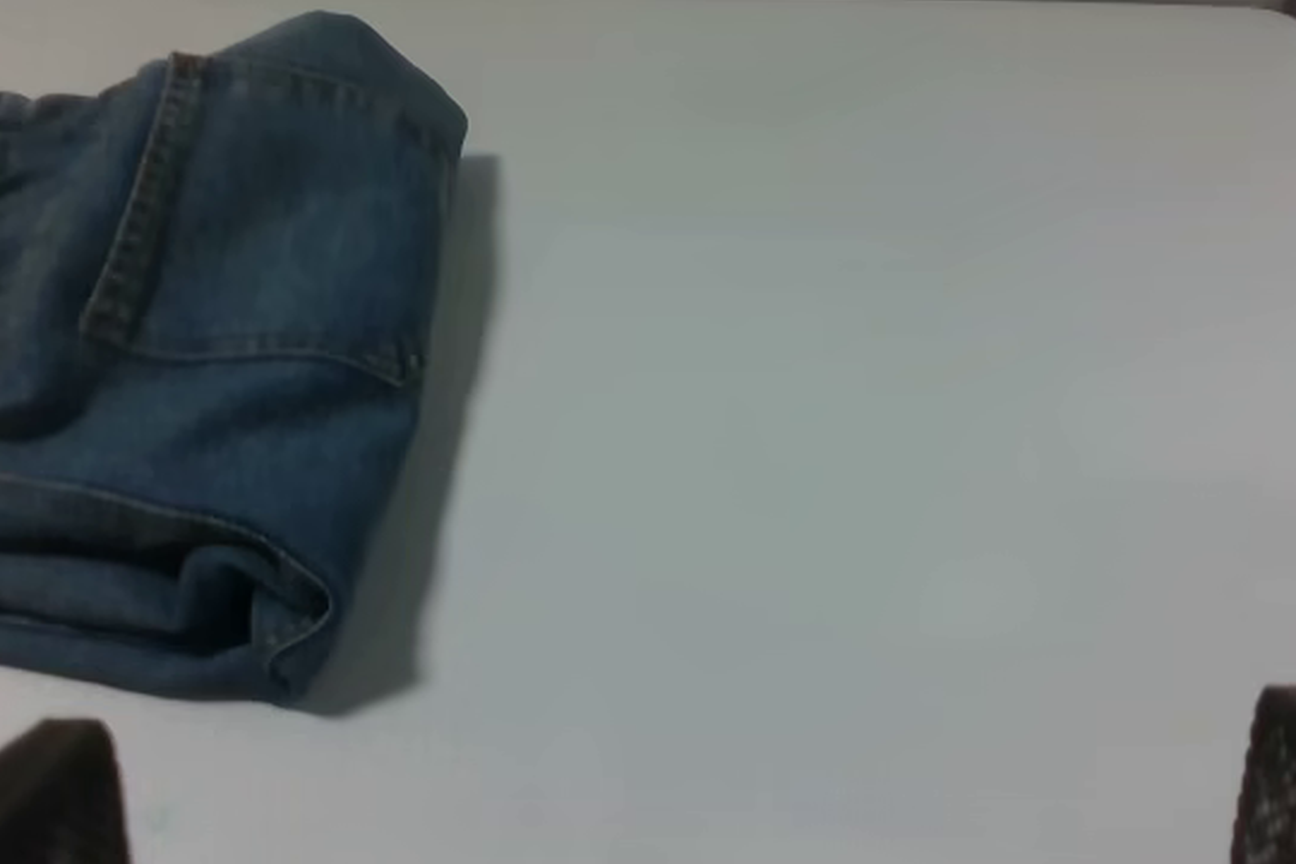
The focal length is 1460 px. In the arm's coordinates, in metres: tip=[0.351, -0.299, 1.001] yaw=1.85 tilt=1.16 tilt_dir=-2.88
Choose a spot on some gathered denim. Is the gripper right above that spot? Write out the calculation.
Gathered denim: pixel (152, 289)
Spot straight below the gripper: below the image
Error right in the image ≈ -0.143 m
Error up in the image ≈ 0.307 m
Image right, in the arm's axes = (cos(yaw), sin(yaw)) = (cos(1.85), sin(1.85)) = (-0.276, 0.961)
Image up, in the arm's axes = (-sin(yaw), cos(yaw)) = (-0.961, -0.276)
Move = error right * image right + error up * image up = -0.143 * (-0.276, 0.961) + 0.307 * (-0.961, -0.276) = (-0.256, -0.222) m
Goal = tip + move = (0.351, -0.299) + (-0.256, -0.222) = (0.095, -0.521) m
Length of the move = sqrt((-0.256)^2 + (-0.222)^2) = 0.339 m
Lined up (within 0.02 m)? 0.339 >= 0.02, so no
